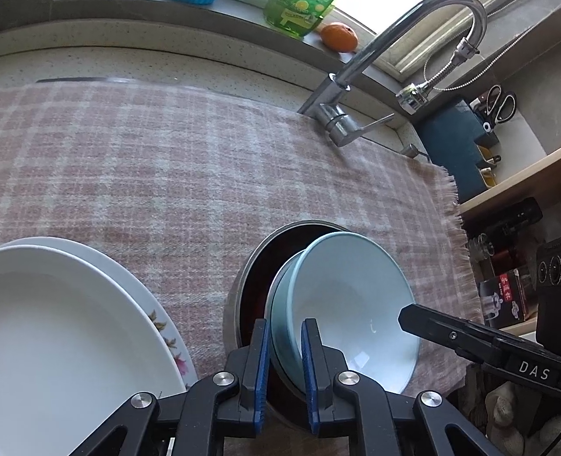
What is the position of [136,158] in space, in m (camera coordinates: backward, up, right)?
(-0.210, 0.065, -0.127)

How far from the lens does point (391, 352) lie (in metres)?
0.162

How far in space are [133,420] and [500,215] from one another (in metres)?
0.689

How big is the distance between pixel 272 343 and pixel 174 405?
0.064m

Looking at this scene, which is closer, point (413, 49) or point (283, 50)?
point (283, 50)

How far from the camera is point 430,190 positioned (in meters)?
0.511

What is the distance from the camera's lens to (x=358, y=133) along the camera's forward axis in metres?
0.347

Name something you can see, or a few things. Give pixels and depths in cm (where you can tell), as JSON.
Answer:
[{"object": "faucet", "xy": [366, 56], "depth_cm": 28.0}, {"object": "green soap bottle", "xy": [303, 0]}, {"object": "pink checked cloth", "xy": [137, 162], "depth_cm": 20.9}, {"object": "light blue bowl", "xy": [347, 308], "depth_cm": 17.6}]

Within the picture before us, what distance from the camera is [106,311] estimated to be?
0.388 ft

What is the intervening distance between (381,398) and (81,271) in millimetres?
146

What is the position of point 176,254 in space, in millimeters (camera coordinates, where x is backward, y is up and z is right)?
(-196, -19, -80)

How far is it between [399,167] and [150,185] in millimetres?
433

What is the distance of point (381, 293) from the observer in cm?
17.8

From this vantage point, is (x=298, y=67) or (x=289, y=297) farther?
(x=298, y=67)

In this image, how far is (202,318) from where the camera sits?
18.6 cm

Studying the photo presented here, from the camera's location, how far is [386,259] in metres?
0.175

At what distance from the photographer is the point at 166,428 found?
5.8 centimetres

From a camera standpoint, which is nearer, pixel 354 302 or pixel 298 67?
pixel 354 302
